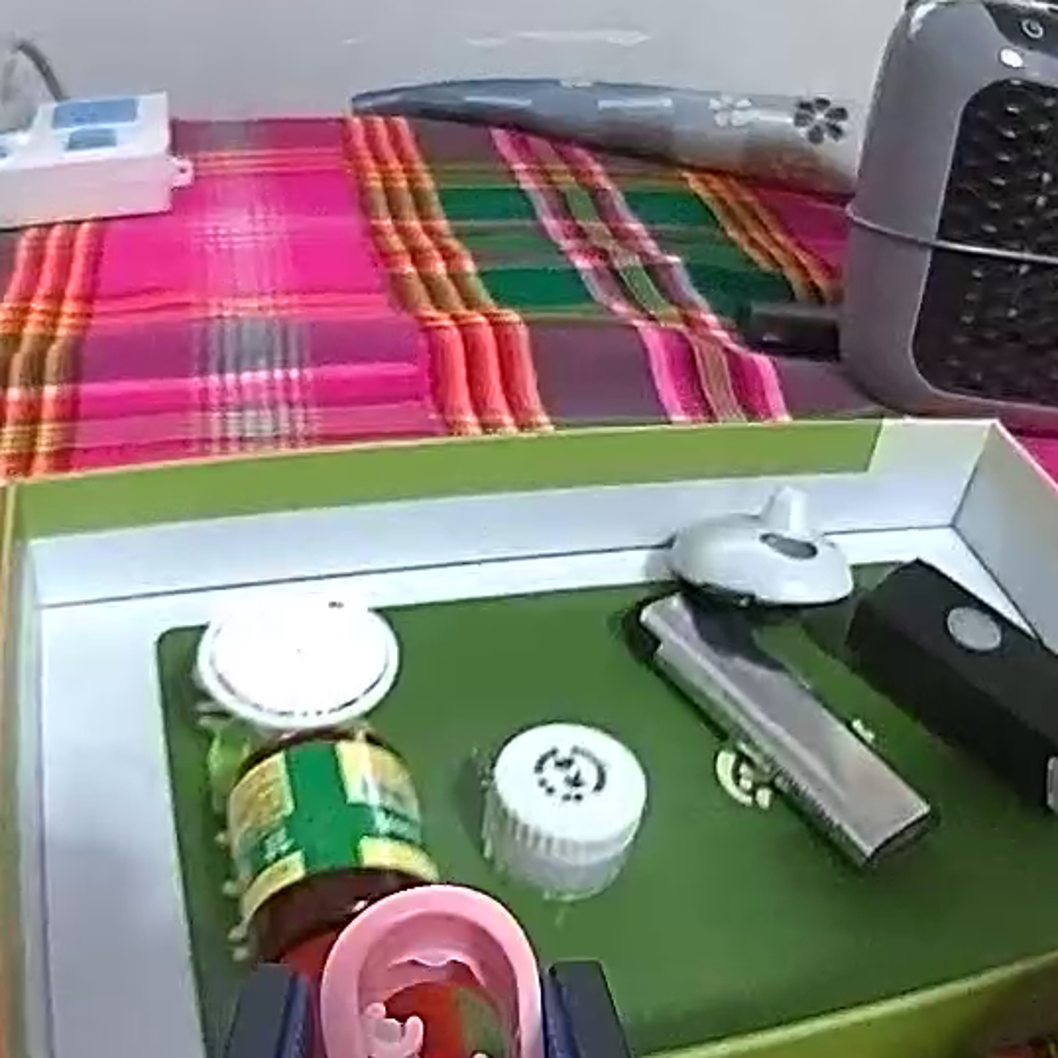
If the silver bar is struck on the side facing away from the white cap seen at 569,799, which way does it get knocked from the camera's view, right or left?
left

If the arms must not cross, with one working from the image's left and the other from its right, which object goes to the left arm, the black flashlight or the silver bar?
the silver bar

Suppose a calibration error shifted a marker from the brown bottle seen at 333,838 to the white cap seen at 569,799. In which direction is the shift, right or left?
right

